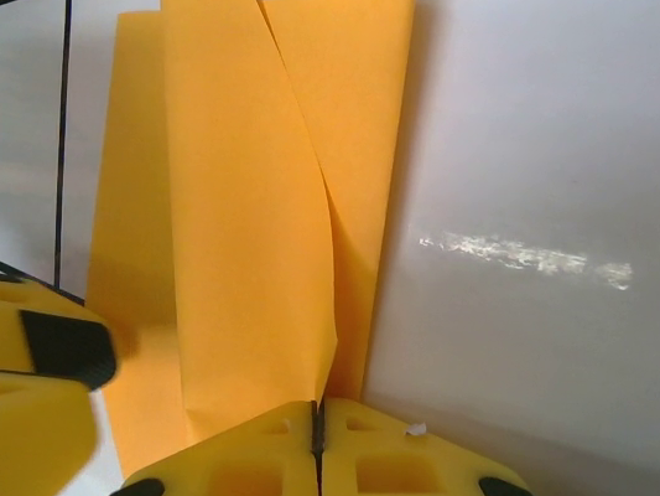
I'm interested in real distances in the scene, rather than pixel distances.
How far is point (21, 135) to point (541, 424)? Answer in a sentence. Taking depth into account, point (21, 135) and point (541, 424) are 18.3 centimetres apart.
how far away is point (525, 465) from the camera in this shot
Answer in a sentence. The estimated depth of point (525, 465) from the camera is 7.5 centimetres.
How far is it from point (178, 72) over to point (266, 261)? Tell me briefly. Straight-line distance, point (178, 72) to point (266, 261): 4.6 centimetres.
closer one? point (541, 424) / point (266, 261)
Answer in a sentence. Comparing point (541, 424) with point (266, 261), the nearer to the camera is point (541, 424).
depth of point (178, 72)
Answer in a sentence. Point (178, 72) appears at a camera distance of 10.4 centimetres.
